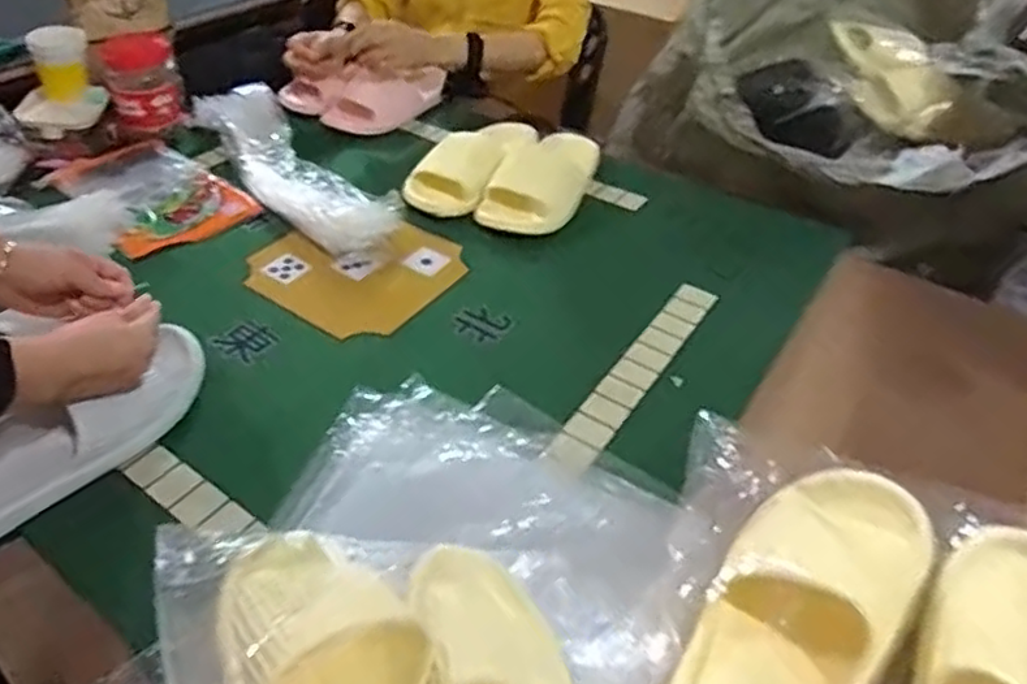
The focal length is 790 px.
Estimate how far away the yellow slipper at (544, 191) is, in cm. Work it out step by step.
Edges: (474, 222), (599, 149)
True size across the line of sight ≈ 19.2 cm
Size in pixels = √((599 - 474)² + (222 - 149)²) = 145 px
Distance = focal length × true size / size in pixels = 790 × 19.2 / 145 = 104.6 cm
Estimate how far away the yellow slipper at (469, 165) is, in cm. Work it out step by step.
Edges: (511, 122), (428, 217)
True size across the line of sight ≈ 17.1 cm
Size in pixels = √((511 - 428)² + (217 - 122)²) = 126 px
Distance = focal length × true size / size in pixels = 790 × 17.1 / 126 = 107.2 cm
